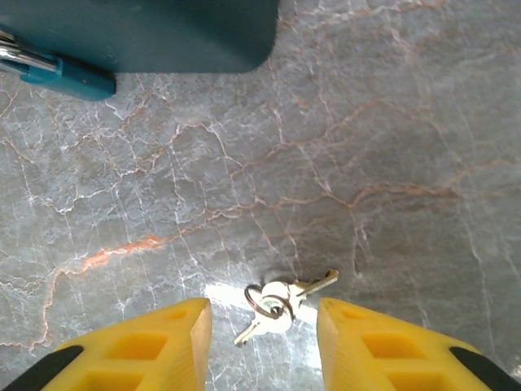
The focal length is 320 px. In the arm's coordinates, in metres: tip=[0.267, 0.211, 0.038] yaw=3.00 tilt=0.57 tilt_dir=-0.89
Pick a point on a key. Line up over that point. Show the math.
Key: at (285, 303)
Where the gripper would land: (291, 287)
Gap right in the image ≈ -0.002 m
Gap up in the image ≈ -0.006 m
Image right, in the arm's axes = (cos(yaw), sin(yaw)) = (cos(3.00), sin(3.00)) = (-0.990, 0.141)
Image up, in the arm's axes = (-sin(yaw), cos(yaw)) = (-0.141, -0.990)
Move = gap right × image right + gap up × image up = -0.002 × (-0.990, 0.141) + (-0.006) × (-0.141, -0.990) = (0.003, 0.006) m
Goal = tip + move = (0.267, 0.211) + (0.003, 0.006) = (0.270, 0.217) m
Length of the move = √(0.003² + 0.006²) = 0.007 m
Lined up before moving (within 0.02 m)? 0.007 < 0.02, so yes
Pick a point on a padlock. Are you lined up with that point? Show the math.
Padlock: at (69, 79)
Where the gripper would land: (291, 287)
Gap right in the image ≈ -0.081 m
Gap up in the image ≈ 0.076 m
Image right, in the arm's axes = (cos(yaw), sin(yaw)) = (cos(3.00), sin(3.00)) = (-0.990, 0.141)
Image up, in the arm's axes = (-sin(yaw), cos(yaw)) = (-0.141, -0.990)
Move = gap right × image right + gap up × image up = -0.081 × (-0.990, 0.141) + 0.076 × (-0.141, -0.990) = (0.069, -0.087) m
Goal = tip + move = (0.267, 0.211) + (0.069, -0.087) = (0.336, 0.124) m
Length of the move = √(0.069² + (-0.087)²) = 0.111 m
Lined up (within 0.02 m)? 0.111 ≥ 0.02, so no
